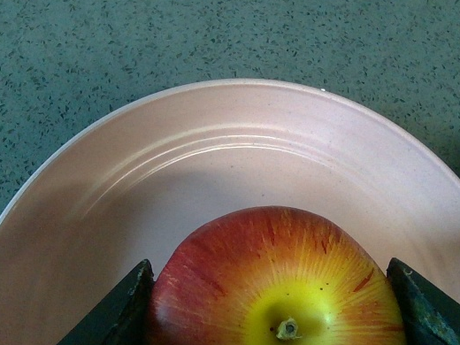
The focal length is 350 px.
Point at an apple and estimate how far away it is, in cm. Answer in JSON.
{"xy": [276, 266], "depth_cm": 8.0}
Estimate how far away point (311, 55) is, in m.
0.197
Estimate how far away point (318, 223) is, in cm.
8.9
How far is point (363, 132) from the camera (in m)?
0.151
